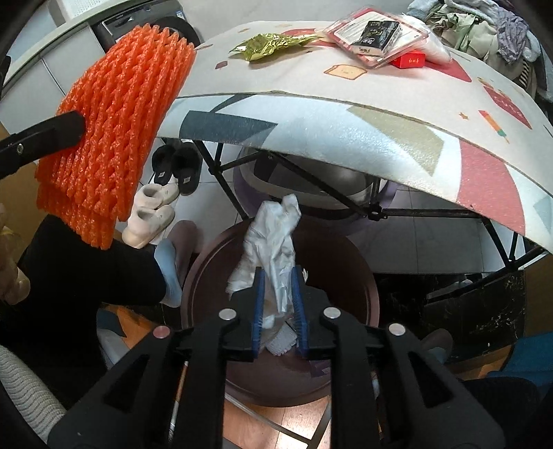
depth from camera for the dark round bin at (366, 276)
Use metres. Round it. approx. 0.24 m
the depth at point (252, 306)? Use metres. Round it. approx. 0.09 m
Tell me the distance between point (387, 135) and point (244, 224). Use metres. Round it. approx. 0.22 m
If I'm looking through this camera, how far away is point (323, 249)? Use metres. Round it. approx. 0.30 m
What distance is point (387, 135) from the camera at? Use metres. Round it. approx. 0.14 m
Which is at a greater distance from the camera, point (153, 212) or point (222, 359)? point (153, 212)
